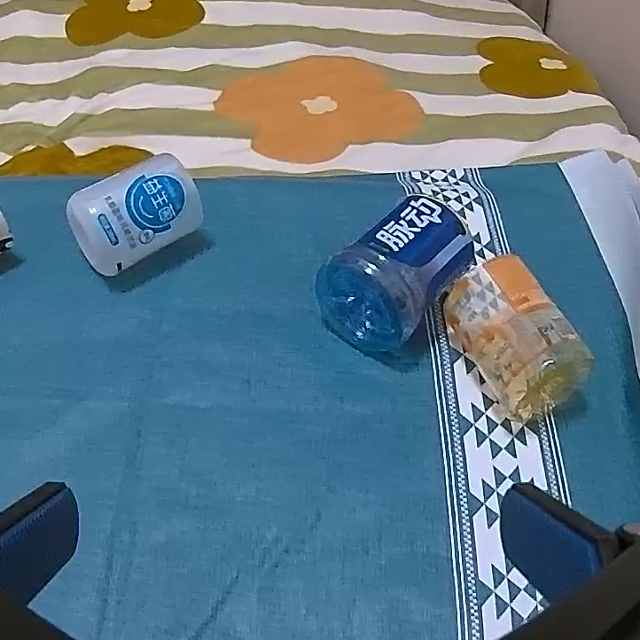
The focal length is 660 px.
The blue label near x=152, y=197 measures 3.8 cm across.
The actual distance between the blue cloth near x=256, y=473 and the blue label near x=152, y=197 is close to 18.6 cm.
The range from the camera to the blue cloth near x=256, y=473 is 34.7 cm.
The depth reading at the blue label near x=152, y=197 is 41.0 cm.
